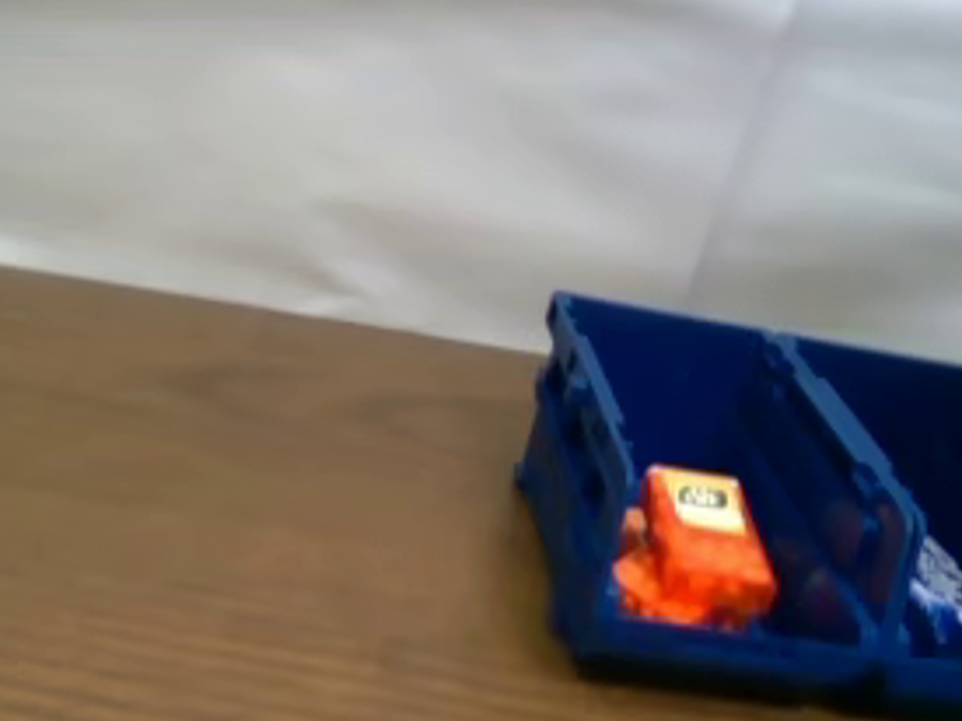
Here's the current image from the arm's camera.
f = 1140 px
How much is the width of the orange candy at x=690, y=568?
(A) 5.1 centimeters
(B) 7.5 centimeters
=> (A)
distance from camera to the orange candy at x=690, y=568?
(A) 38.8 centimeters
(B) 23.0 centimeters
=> (A)
